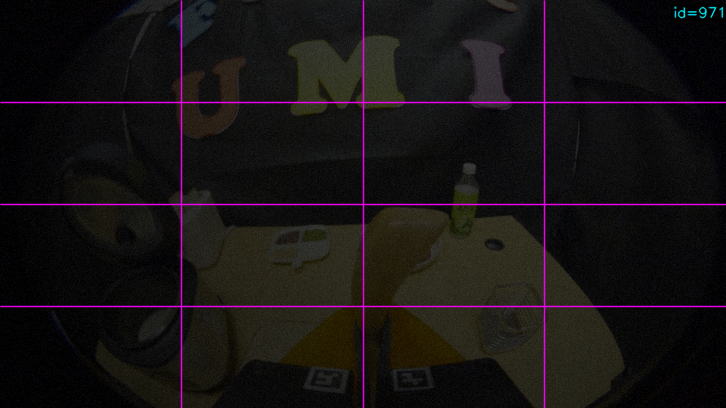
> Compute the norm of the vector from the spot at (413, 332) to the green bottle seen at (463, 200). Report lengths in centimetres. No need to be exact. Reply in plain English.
The straight-line distance between the spot at (413, 332) and the green bottle seen at (463, 200) is 49 cm.
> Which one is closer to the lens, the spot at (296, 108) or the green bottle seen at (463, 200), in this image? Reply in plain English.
The nearer to the camera, of the spot at (296, 108) and the green bottle seen at (463, 200), is the green bottle seen at (463, 200).
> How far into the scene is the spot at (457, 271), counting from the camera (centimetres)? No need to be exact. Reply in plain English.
The estimated depth of the spot at (457, 271) from the camera is 46 cm.
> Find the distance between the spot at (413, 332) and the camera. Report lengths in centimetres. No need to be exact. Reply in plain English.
Looking through the camera, the spot at (413, 332) is about 10 cm away.
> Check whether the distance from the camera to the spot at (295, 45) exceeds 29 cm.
yes
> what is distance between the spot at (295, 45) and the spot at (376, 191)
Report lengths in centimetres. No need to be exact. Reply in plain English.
Measured point to point, the spot at (295, 45) and the spot at (376, 191) are 62 cm apart.
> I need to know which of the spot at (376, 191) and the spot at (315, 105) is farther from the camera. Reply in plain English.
Of the spot at (376, 191) and the spot at (315, 105), the one sitting further away is the spot at (376, 191).
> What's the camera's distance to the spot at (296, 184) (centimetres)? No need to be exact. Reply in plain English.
Seen from the camera, the spot at (296, 184) lies at a depth of 74 cm.
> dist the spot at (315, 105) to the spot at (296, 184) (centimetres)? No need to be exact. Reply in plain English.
The distance separating the spot at (315, 105) and the spot at (296, 184) is roughly 29 cm.
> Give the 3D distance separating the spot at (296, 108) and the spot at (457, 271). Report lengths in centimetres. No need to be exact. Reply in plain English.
Measured point to point, the spot at (296, 108) and the spot at (457, 271) are 67 cm apart.
